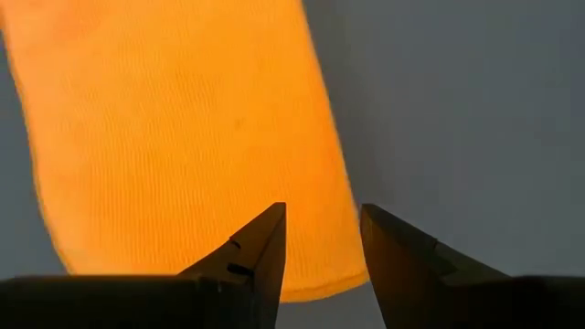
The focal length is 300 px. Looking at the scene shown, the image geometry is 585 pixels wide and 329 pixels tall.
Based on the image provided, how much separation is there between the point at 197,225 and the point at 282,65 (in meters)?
0.090

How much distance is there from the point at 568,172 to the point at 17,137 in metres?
0.284

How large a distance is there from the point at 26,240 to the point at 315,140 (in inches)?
6.58

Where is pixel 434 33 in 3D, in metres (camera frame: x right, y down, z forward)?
(0.070, -0.065, 0.144)

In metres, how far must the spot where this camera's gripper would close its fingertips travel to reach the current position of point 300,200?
0.035

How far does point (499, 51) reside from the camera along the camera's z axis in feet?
0.464

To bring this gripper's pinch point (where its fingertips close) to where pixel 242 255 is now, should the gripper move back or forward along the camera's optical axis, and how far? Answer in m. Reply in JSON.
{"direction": "back", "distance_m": 0.044}

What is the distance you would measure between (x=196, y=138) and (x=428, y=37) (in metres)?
0.126

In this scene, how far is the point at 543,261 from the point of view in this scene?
0.139 meters

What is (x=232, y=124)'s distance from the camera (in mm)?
147

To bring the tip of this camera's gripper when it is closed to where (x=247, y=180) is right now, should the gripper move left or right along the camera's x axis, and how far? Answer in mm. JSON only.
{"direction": "left", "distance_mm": 33}

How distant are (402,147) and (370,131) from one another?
0.69 inches

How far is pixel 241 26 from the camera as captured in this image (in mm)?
148

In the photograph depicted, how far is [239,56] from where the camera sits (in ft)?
0.484

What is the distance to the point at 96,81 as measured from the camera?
15.2 centimetres

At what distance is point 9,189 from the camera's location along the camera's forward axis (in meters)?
0.161

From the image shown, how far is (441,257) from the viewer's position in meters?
0.065

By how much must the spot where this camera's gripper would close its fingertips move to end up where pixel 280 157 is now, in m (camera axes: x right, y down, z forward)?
(-0.017, -0.023, 0.036)

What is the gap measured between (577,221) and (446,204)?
6.0 centimetres

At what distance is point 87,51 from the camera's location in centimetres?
15.4

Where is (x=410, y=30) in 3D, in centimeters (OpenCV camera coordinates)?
(5.8, -6.7, 14.5)

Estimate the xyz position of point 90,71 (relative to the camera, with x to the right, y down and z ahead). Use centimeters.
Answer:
(-10.6, -4.9, 15.3)
